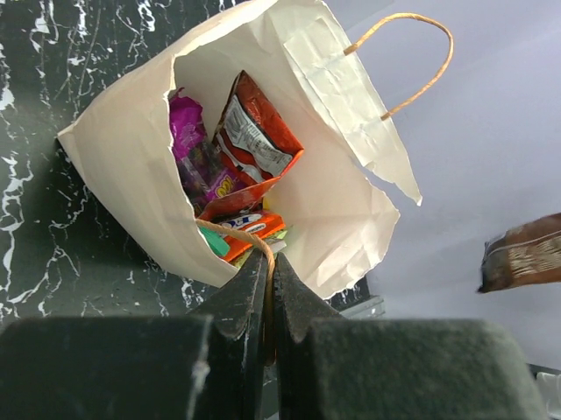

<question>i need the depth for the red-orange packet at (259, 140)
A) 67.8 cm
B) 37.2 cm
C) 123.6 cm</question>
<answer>B)</answer>
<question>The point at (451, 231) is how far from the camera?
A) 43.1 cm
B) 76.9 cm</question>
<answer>B)</answer>
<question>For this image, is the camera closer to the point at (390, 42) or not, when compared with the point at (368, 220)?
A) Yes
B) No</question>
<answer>B)</answer>
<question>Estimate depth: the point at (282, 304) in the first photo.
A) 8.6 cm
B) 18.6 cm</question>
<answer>A)</answer>
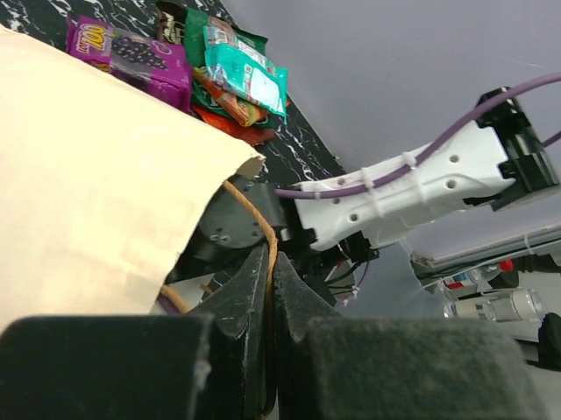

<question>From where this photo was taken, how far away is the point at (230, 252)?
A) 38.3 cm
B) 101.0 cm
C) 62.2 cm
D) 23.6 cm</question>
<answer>D)</answer>
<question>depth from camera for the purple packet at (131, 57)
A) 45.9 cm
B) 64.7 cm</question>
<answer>A)</answer>
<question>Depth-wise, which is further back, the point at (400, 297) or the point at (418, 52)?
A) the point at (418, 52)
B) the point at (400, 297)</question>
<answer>B)</answer>
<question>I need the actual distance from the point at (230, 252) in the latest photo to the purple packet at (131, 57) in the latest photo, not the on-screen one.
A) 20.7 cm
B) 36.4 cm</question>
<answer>B)</answer>
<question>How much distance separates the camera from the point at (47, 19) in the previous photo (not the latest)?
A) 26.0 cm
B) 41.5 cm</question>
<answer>B)</answer>
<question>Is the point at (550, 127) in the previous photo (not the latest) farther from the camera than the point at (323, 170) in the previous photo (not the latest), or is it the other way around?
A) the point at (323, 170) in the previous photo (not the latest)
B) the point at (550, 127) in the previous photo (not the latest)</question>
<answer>B)</answer>
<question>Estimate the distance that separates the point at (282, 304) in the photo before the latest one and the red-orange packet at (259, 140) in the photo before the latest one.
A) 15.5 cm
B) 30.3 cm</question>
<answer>B)</answer>
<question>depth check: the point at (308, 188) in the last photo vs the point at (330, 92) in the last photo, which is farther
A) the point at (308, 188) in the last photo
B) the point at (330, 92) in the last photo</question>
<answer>B)</answer>
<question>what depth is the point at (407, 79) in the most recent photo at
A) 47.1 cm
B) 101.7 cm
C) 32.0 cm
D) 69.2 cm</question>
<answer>D)</answer>
